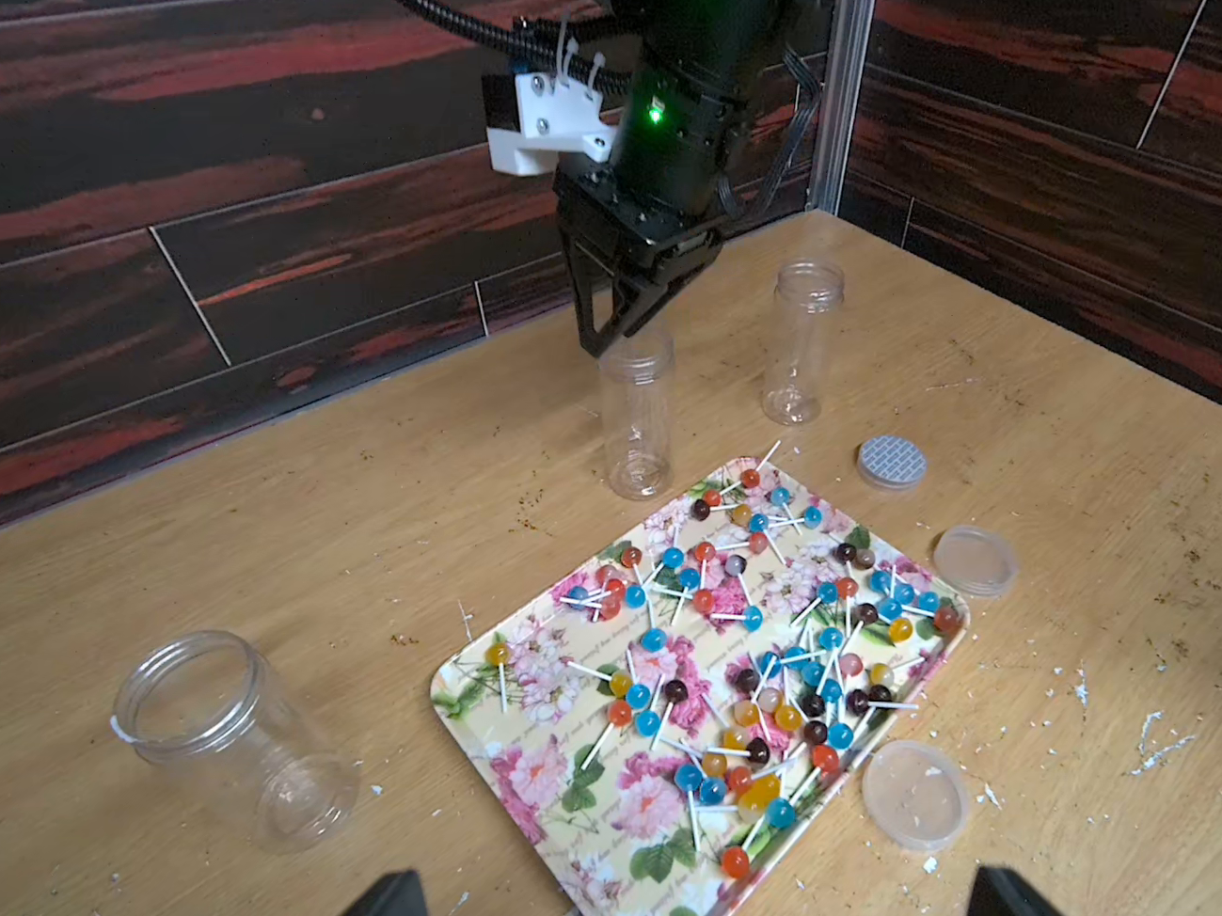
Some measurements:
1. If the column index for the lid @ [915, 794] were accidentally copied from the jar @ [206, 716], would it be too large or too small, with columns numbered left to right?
too small
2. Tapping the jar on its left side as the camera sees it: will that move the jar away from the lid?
no
